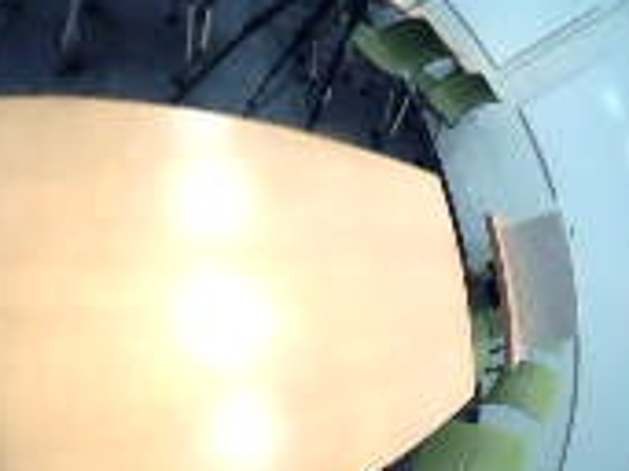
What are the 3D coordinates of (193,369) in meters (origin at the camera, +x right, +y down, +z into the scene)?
(-0.097, 0.112, 0.198)

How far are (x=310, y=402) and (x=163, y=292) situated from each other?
0.626 ft

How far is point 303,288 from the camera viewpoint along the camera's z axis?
297mm

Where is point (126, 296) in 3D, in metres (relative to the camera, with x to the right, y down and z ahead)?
(-0.146, 0.045, 0.182)

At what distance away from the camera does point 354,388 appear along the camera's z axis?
0.306 m

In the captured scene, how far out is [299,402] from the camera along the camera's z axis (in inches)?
10.03

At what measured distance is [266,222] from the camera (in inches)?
11.51

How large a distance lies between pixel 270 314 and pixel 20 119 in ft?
1.028

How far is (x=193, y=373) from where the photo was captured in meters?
0.197

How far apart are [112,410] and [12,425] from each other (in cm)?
8.5

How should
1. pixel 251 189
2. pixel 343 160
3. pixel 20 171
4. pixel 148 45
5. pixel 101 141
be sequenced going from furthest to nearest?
1. pixel 148 45
2. pixel 343 160
3. pixel 251 189
4. pixel 101 141
5. pixel 20 171

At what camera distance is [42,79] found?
0.727m

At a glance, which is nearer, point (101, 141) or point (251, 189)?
point (101, 141)

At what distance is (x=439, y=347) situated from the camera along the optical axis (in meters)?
0.453

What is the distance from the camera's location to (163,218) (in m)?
0.222

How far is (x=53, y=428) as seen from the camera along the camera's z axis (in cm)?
10.9

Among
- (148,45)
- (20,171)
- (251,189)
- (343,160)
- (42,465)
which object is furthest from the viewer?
(148,45)

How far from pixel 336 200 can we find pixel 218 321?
0.220 m

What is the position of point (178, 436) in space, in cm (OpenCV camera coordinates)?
(-10.3, 16.6, 17.1)

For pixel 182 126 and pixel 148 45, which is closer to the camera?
pixel 182 126

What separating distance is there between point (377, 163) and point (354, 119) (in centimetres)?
157.0

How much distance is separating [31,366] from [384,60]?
72.69 inches

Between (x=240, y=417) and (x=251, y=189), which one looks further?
(x=251, y=189)
